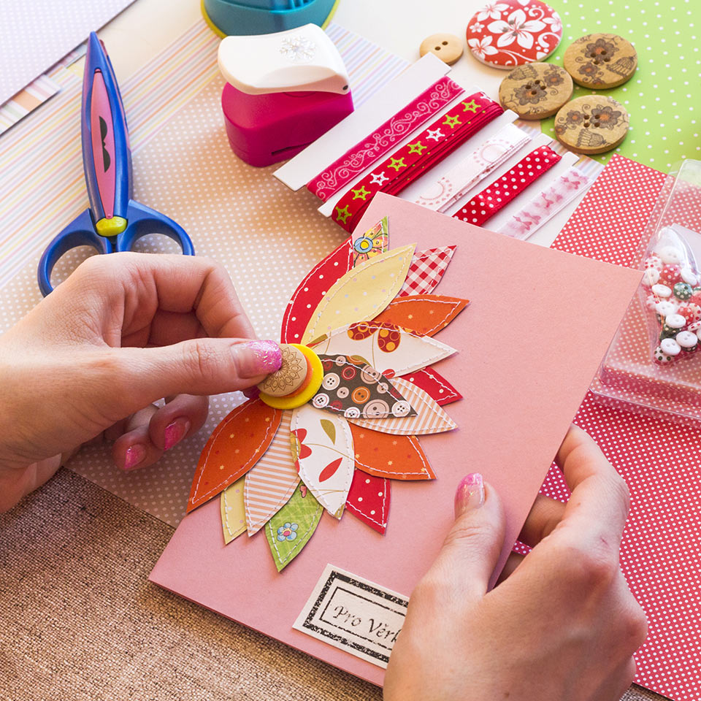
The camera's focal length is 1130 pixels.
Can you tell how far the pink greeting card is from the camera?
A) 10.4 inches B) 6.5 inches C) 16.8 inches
C
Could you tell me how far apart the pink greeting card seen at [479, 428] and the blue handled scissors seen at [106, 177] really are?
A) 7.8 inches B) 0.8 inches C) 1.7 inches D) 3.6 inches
A
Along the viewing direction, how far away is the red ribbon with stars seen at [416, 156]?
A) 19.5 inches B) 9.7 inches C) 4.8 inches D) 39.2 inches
A
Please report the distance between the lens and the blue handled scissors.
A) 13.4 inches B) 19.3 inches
B
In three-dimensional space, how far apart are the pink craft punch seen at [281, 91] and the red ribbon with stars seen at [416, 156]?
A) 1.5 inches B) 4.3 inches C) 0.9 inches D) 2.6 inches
D
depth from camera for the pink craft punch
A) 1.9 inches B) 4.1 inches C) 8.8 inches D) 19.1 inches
D
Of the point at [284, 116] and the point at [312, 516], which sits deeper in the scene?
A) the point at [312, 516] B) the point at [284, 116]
B
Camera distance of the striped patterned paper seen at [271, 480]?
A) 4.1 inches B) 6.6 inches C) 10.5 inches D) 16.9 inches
D
